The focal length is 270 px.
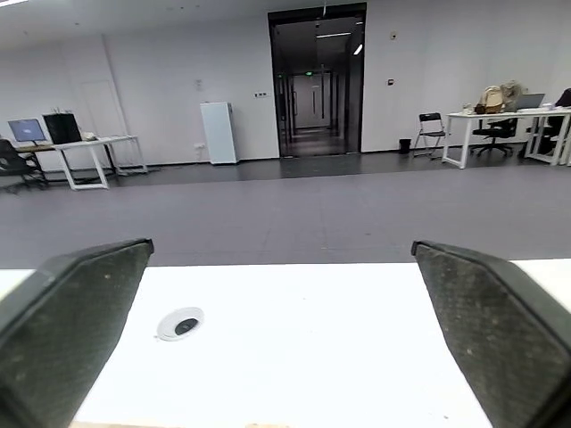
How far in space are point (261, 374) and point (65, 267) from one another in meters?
0.245

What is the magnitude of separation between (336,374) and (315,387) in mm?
25

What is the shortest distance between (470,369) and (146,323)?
368mm

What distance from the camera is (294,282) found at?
40.4 cm

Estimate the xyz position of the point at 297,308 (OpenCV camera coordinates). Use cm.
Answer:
(1.8, 10.4, 35.3)

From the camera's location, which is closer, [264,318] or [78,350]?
[78,350]

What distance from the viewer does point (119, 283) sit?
0.269 feet

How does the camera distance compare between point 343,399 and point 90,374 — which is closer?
point 90,374

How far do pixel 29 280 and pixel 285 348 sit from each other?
10.59 inches

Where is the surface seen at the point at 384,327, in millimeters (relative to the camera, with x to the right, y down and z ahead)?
(117, 113, 312)

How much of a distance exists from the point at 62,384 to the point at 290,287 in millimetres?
341

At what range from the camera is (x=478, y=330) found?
0.223 feet

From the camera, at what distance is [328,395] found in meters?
0.242

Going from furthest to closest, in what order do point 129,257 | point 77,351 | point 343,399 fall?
point 343,399, point 129,257, point 77,351

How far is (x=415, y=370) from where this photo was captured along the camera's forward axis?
0.849 ft

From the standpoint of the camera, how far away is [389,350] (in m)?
0.283

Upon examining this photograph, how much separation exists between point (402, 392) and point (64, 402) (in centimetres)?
25.8

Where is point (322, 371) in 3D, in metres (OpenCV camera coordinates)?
(0.038, 0.139, 0.266)

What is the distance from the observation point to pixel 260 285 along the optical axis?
0.404m

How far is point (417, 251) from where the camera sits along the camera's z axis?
3.89 inches

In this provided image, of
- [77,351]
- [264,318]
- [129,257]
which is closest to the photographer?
[77,351]

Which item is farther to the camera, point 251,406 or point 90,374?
point 251,406

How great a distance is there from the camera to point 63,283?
6.3cm
